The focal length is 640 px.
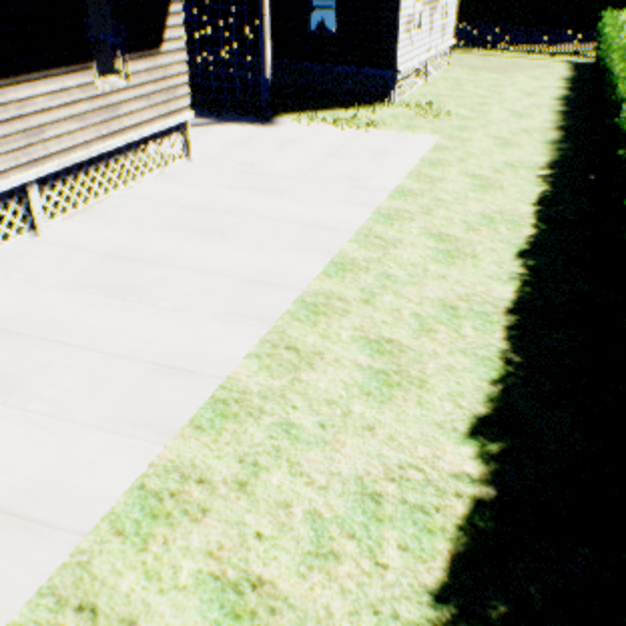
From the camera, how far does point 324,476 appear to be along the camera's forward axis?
20.2 ft

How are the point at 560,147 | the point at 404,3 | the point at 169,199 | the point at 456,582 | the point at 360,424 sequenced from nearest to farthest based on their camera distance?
the point at 456,582 < the point at 360,424 < the point at 169,199 < the point at 560,147 < the point at 404,3

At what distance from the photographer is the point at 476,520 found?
5.62 meters

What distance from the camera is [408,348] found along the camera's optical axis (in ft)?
26.9

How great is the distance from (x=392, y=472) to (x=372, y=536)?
0.84 meters

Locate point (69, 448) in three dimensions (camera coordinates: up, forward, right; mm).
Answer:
(-1359, 6546, -2401)

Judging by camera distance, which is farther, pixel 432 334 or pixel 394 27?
pixel 394 27

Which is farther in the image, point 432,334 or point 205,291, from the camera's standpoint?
point 205,291

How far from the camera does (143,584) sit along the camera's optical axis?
511 centimetres

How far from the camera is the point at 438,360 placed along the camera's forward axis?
795 cm

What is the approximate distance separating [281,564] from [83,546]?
168 centimetres

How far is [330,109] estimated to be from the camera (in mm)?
20946

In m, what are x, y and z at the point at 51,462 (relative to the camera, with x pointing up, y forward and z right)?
(-1.46, 6.37, -2.51)

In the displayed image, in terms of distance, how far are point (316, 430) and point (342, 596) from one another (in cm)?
207

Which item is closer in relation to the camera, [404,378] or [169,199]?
[404,378]

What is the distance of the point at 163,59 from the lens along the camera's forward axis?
13781 mm

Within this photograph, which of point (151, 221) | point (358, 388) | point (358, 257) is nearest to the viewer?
point (358, 388)

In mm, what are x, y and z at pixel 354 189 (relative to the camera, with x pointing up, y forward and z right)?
(2619, 13818, 924)

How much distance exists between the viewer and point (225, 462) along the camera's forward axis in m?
6.34

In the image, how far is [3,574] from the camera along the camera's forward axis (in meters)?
5.22

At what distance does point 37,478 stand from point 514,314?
635 cm

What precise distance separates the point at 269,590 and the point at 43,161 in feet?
28.7

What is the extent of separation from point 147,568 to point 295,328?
4.05 metres
